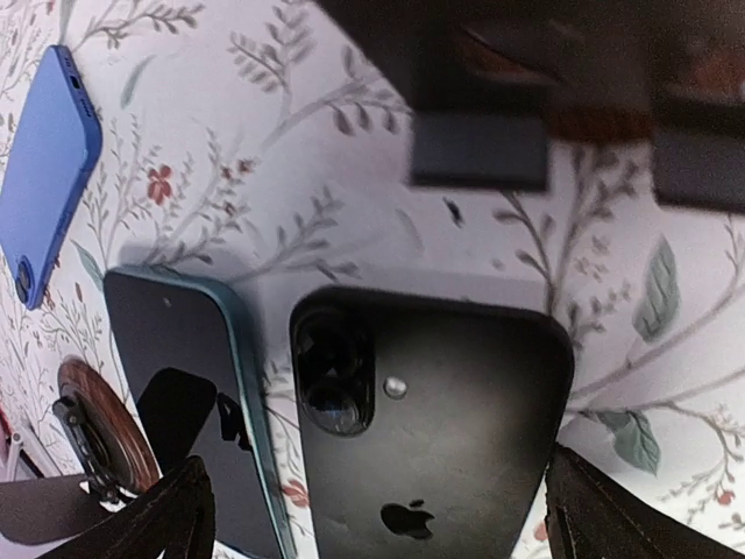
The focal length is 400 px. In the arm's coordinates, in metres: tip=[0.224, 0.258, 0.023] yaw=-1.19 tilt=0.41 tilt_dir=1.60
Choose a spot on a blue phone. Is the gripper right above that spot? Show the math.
Blue phone: at (55, 150)
Spot straight below the gripper: (394, 453)
Offset right in the picture ≈ -0.148 m
Offset up in the picture ≈ 0.095 m
Picture right, in the arm's axes = (cos(yaw), sin(yaw)) = (cos(-1.19), sin(-1.19)) = (0.372, -0.928)
Picture up, in the arm's axes = (-sin(yaw), cos(yaw)) = (0.928, 0.372)
Move = offset right × picture right + offset up × picture up = -0.148 × (0.372, -0.928) + 0.095 × (0.928, 0.372) = (0.033, 0.173) m
Target = tip + move = (0.224, 0.258) + (0.033, 0.173) = (0.257, 0.431) m
Length of the move = √(0.033² + 0.173²) = 0.176 m
Lined up (within 0.02 m)? 0.176 ≥ 0.02, so no
